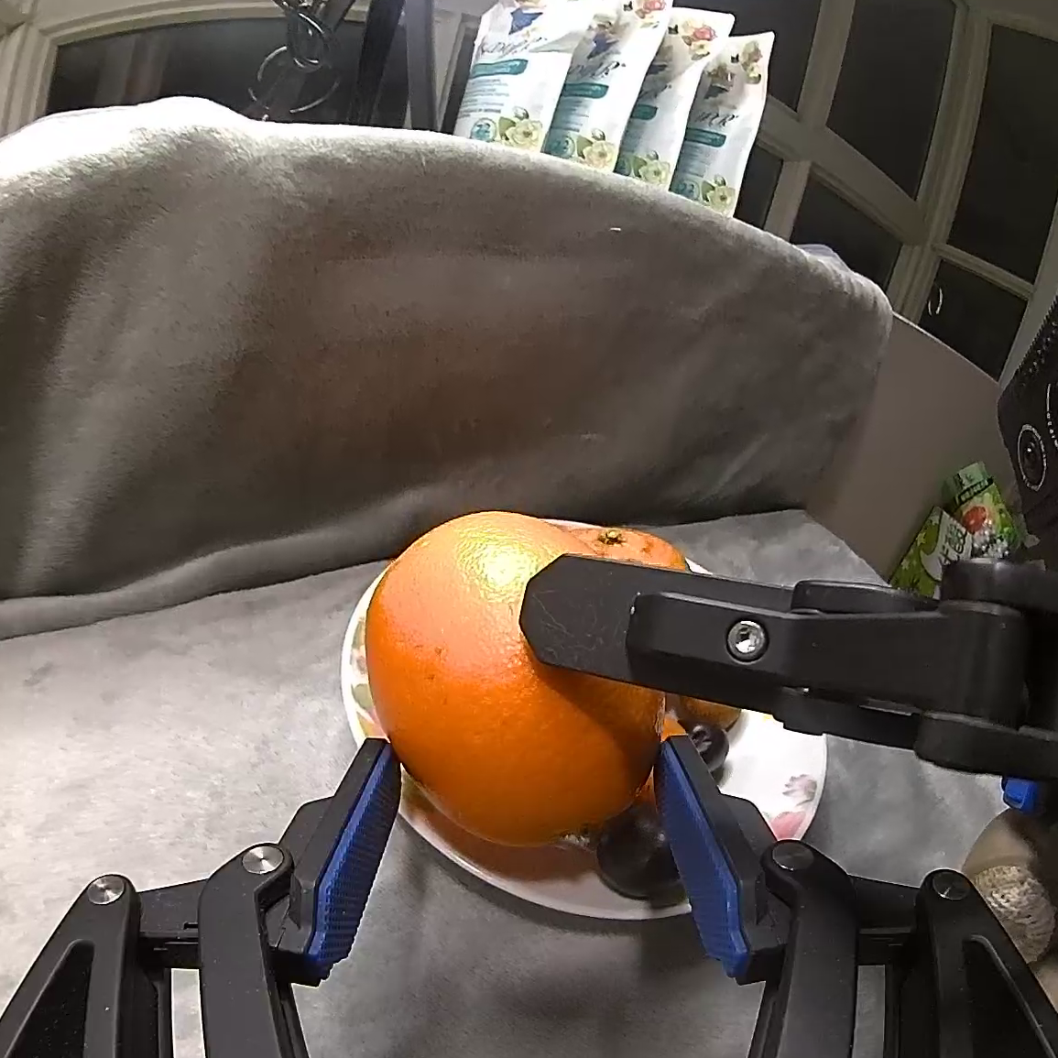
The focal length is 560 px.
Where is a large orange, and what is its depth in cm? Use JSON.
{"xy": [526, 752], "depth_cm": 9.7}
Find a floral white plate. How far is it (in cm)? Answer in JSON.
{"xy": [775, 768], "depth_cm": 18.4}
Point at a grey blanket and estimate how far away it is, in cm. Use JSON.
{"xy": [124, 363], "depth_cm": 15.1}
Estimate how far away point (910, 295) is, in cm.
133.7
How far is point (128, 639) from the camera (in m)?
0.189
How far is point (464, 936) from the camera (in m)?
0.141
